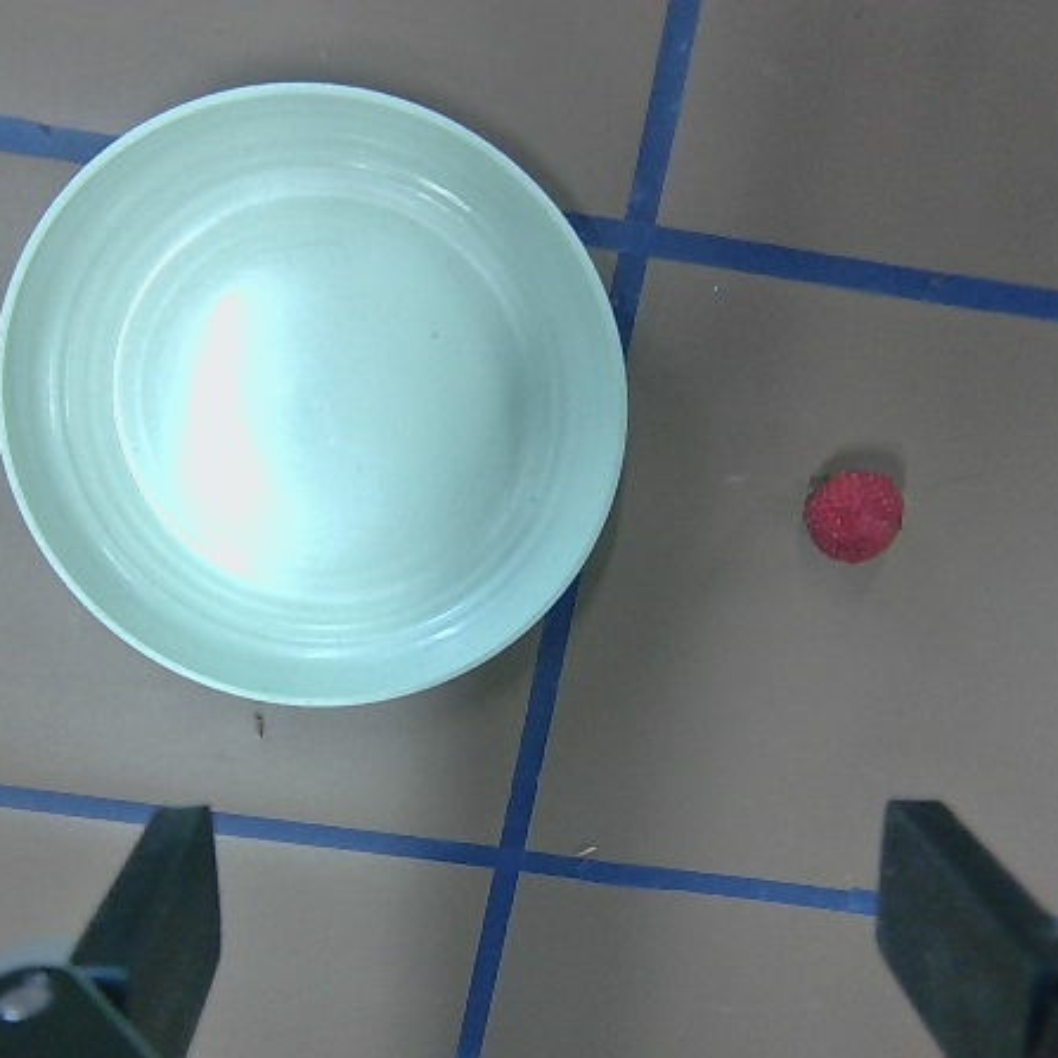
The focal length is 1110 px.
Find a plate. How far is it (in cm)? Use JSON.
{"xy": [313, 372], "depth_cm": 36.6}
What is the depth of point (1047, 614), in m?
0.404
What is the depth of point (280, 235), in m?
0.350
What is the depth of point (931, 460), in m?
0.384
